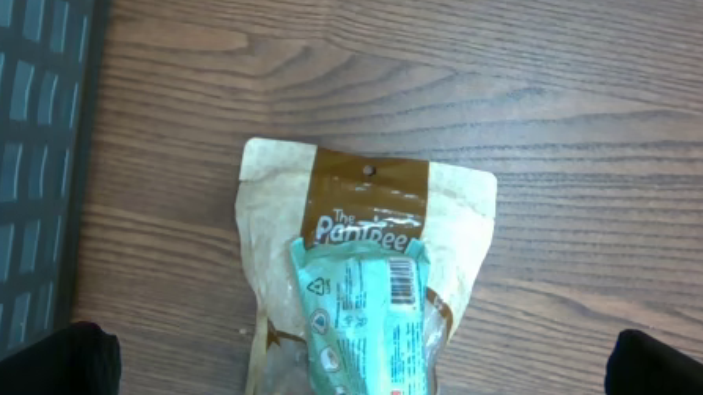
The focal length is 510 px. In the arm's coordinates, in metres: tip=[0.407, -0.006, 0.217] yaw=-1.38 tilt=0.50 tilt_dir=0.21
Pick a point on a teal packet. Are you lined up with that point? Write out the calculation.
Teal packet: pixel (360, 279)
Spot straight below the gripper: (357, 249)
Error right in the picture: about 0.001 m
Error up in the picture: about -0.015 m
Picture right, in the arm's axes = (cos(yaw), sin(yaw)) = (cos(-1.38), sin(-1.38)) = (0.190, -0.982)
Picture up, in the arm's axes = (-sin(yaw), cos(yaw)) = (0.982, 0.190)
Move = error right * picture right + error up * picture up = 0.001 * (0.190, -0.982) + (-0.015) * (0.982, 0.190) = (-0.015, -0.004) m
Target = tip + move = (0.407, -0.006) + (-0.015, -0.004) = (0.392, -0.010) m
Length of the move = sqrt((-0.015)^2 + (-0.004)^2) = 0.016 m
Lined up (within 0.02 m)? 0.016 < 0.02, so yes
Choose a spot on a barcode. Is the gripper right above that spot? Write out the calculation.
Barcode: pixel (403, 265)
Spot straight below the gripper: (357, 249)
Error right in the picture: about 0.025 m
Error up in the picture: about -0.008 m
Picture right, in the arm's axes = (cos(yaw), sin(yaw)) = (cos(-1.38), sin(-1.38)) = (0.190, -0.982)
Picture up, in the arm's axes = (-sin(yaw), cos(yaw)) = (0.982, 0.190)
Move = error right * picture right + error up * picture up = 0.025 * (0.190, -0.982) + (-0.008) * (0.982, 0.190) = (-0.003, -0.026) m
Target = tip + move = (0.407, -0.006) + (-0.003, -0.026) = (0.404, -0.032) m
Length of the move = sqrt((-0.003)^2 + (-0.026)^2) = 0.026 m
Lined up (within 0.02 m)? 0.026 >= 0.02, so no
